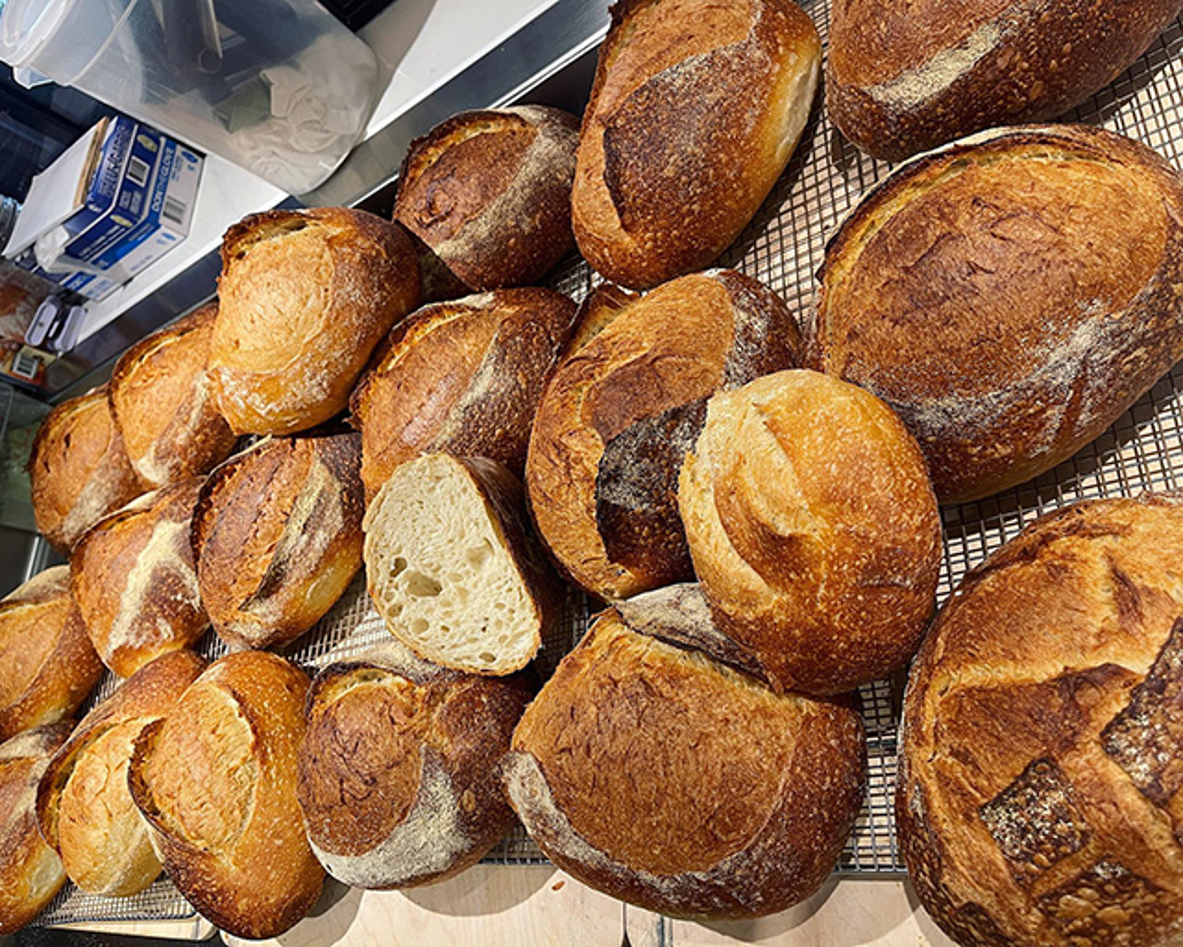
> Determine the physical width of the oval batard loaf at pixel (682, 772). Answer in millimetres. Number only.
165
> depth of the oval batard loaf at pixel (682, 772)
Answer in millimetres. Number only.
741
